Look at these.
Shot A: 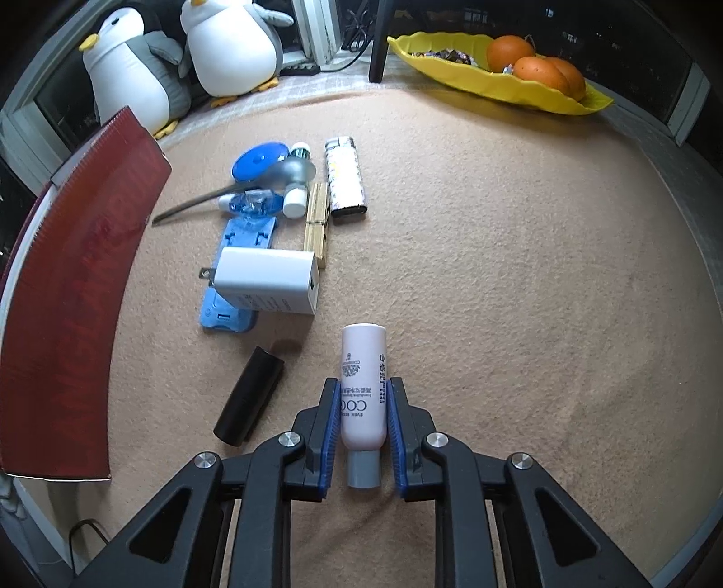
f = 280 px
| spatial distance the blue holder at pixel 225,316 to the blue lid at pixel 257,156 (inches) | 5.3 |
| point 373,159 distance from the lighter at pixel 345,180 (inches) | 1.6 |
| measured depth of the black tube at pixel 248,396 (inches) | 4.8 |
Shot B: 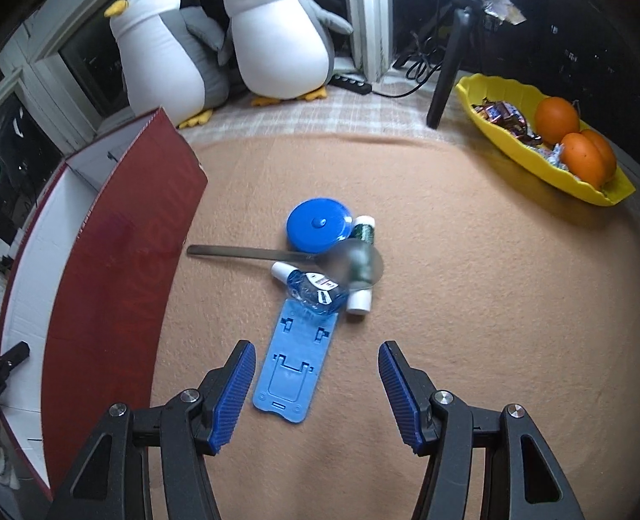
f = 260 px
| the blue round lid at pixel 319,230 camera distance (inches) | 7.4 |
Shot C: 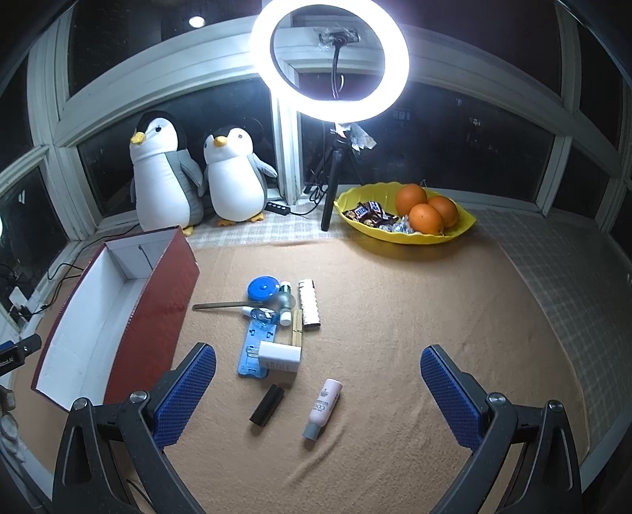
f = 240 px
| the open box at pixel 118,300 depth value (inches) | 13.9 |
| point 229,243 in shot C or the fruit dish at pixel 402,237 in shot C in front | fruit dish at pixel 402,237 in shot C |
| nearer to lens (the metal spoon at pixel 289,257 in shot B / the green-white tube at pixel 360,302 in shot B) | green-white tube |
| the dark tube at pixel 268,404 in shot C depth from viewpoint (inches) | 9.3 |
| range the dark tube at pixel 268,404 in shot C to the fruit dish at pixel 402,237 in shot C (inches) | 12.9 |
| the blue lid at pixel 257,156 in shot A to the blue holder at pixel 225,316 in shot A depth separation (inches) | 1.5 |
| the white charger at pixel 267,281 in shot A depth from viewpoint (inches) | 4.6 |
